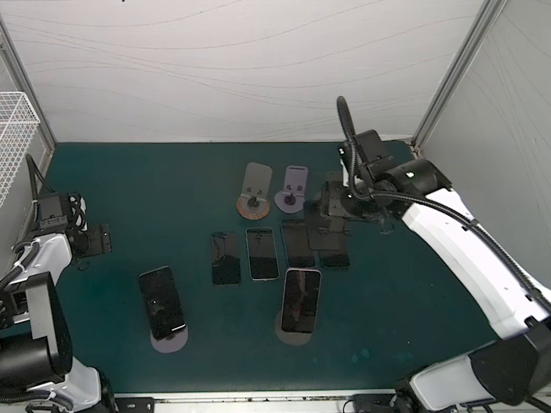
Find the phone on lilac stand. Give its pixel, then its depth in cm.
(299, 250), 99.7 cm
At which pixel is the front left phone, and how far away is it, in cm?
(166, 313), 78.3 cm
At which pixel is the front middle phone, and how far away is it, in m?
(301, 294), 0.789 m
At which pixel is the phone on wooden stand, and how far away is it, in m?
(264, 262), 0.968 m
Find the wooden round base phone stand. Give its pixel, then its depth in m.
(253, 203), 1.074 m
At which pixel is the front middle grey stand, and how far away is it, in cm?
(290, 337), 85.6 cm
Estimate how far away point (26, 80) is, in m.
1.072
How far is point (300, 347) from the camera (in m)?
0.844
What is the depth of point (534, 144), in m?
0.828
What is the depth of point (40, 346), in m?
0.452
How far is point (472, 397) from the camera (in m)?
0.542
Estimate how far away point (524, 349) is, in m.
0.412
